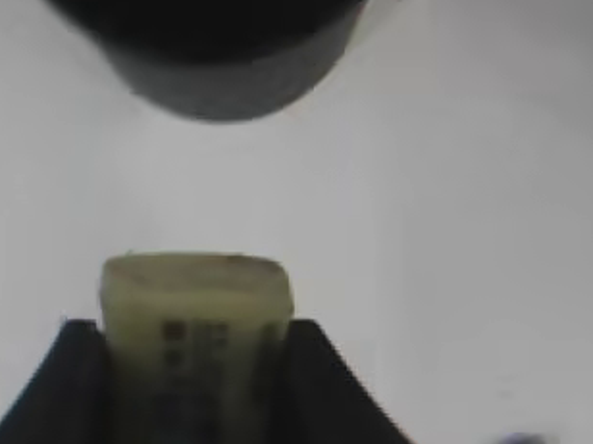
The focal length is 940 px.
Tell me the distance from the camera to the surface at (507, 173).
Around 27.5 cm
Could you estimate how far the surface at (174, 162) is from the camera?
Around 27.2 cm
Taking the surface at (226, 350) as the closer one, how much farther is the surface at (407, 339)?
Around 17.0 cm
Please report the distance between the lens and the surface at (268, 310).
Around 10.5 cm
